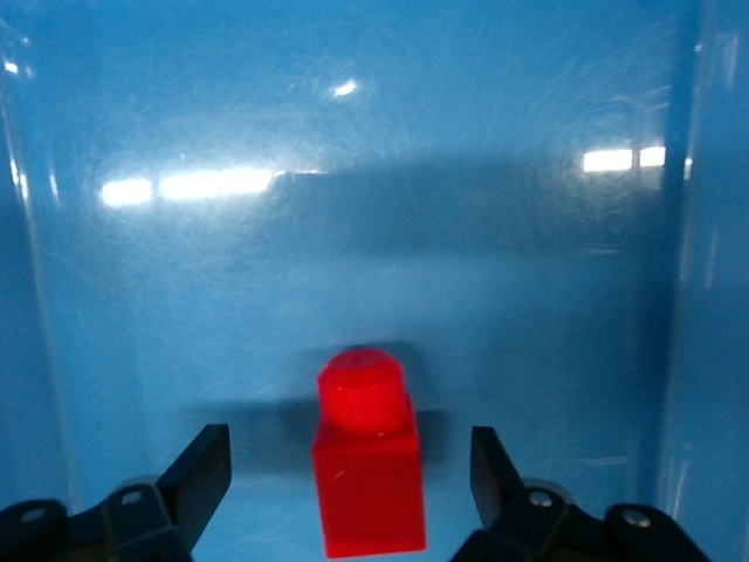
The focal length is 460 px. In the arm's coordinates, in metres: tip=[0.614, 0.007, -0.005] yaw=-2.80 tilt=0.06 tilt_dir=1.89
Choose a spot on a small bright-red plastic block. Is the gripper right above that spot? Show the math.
Small bright-red plastic block: at (369, 474)
Where the gripper would land: (349, 457)
Offset right in the picture: about 0.009 m
Offset up in the picture: about 0.013 m (measured in the arm's xy plane; from this camera angle, the point appears below the landing spot)
Picture right, in the arm's axes = (cos(yaw), sin(yaw)) = (cos(-2.80), sin(-2.80)) = (-0.942, -0.335)
Picture up, in the arm's axes = (-sin(yaw), cos(yaw)) = (0.335, -0.942)
Move = offset right * picture right + offset up * picture up = 0.009 * (-0.942, -0.335) + 0.013 * (0.335, -0.942) = (-0.004, -0.015) m
Goal = tip + move = (0.614, 0.007) + (-0.004, -0.015) = (0.610, -0.008) m
Length of the move = sqrt((-0.004)^2 + (-0.015)^2) = 0.016 m
Lined up (within 0.02 m)? 0.016 < 0.02, so yes
